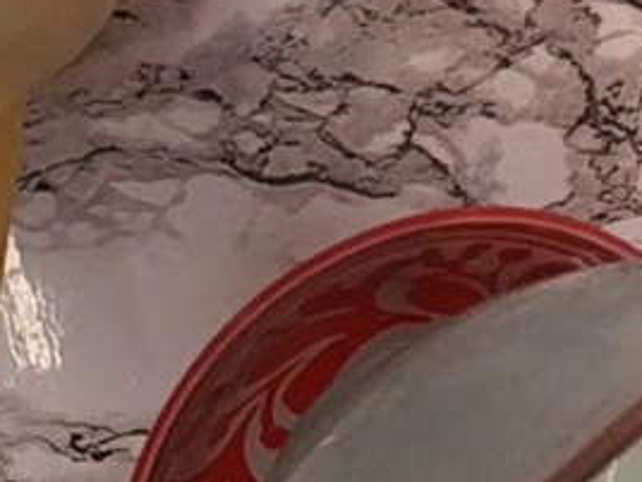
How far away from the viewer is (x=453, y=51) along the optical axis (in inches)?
7.36

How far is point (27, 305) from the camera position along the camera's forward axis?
0.547 ft

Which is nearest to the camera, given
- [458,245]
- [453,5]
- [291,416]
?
[458,245]

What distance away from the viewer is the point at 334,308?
140 mm

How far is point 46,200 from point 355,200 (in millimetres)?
67

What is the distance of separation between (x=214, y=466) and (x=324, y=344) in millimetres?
30

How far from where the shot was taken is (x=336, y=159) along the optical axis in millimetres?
181

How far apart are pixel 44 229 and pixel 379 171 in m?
0.074

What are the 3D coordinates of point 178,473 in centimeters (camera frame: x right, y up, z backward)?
(-2.2, -3.7, -12.6)

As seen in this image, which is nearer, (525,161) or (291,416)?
(291,416)

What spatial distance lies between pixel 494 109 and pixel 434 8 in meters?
0.027

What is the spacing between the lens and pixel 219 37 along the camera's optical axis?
17.5cm

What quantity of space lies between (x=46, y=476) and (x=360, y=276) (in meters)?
0.087

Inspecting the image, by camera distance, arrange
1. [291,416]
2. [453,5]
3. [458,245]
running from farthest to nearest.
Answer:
[453,5] → [291,416] → [458,245]

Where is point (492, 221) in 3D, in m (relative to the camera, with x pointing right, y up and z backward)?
(0.027, 0.003, -0.128)

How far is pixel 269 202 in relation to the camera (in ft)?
0.584

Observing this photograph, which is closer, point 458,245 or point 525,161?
point 458,245

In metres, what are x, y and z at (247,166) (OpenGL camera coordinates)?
(-0.016, 0.016, -0.177)

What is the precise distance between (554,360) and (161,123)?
4.78 inches

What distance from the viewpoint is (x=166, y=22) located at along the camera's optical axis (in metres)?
0.172

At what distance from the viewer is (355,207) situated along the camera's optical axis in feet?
0.598

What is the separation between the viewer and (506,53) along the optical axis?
0.623 feet

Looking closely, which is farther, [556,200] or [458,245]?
[556,200]
